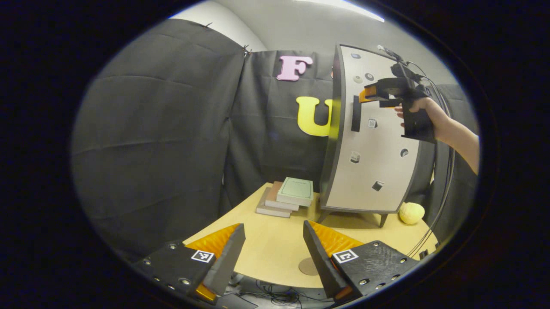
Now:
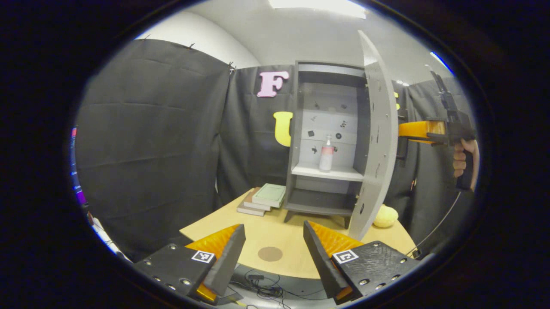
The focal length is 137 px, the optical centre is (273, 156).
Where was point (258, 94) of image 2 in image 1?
[278, 77]
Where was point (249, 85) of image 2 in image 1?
[267, 67]
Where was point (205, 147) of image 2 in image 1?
[213, 133]
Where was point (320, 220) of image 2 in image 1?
[351, 219]
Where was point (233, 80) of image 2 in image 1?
[248, 62]
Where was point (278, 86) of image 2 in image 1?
[301, 70]
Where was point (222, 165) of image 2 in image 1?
[231, 155]
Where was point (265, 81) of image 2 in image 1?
[286, 64]
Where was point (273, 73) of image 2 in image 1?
[294, 57]
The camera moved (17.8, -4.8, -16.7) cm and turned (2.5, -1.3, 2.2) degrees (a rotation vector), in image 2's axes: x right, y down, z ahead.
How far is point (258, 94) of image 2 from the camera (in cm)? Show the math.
In image 1: (278, 77)
Lens distortion: too large to triangulate
Depth ≈ 118.4 cm
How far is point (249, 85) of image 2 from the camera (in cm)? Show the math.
In image 1: (267, 67)
Lens distortion: too large to triangulate
Depth ≈ 119.8 cm
